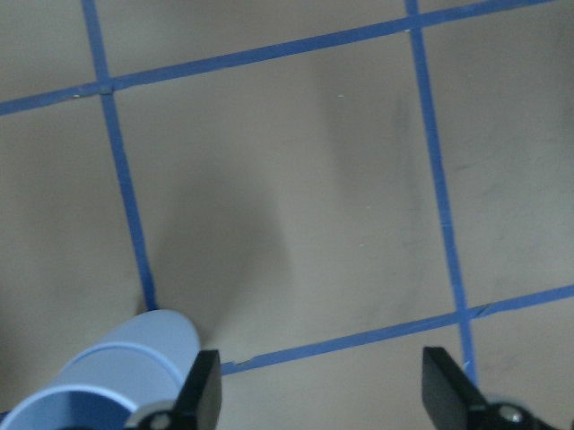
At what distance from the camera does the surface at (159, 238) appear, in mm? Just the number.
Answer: 328
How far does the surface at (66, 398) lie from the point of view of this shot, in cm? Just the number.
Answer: 23.4
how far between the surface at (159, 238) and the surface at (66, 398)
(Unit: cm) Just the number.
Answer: 12.9
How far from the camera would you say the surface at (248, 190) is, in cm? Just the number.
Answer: 32.7
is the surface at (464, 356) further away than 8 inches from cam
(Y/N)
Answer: Y.
